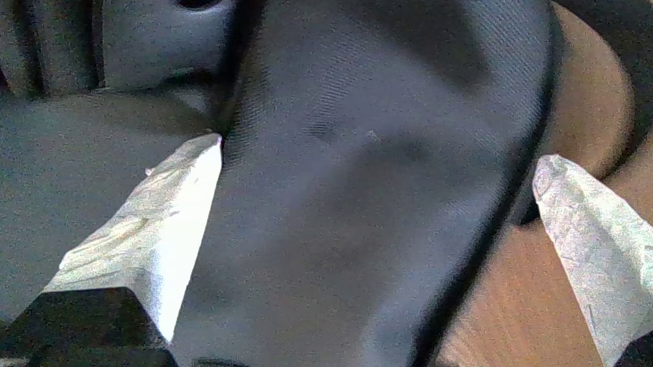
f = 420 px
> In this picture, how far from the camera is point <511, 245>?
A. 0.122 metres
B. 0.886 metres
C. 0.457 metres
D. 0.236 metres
D
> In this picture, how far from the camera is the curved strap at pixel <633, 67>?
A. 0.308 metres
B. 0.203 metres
B
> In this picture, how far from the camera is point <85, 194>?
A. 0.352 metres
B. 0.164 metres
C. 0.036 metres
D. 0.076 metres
B
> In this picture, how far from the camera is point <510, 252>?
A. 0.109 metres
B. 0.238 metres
B
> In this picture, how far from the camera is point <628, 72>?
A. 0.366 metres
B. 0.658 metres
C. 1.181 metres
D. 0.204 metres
D
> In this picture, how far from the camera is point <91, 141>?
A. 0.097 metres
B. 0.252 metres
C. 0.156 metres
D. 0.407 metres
C
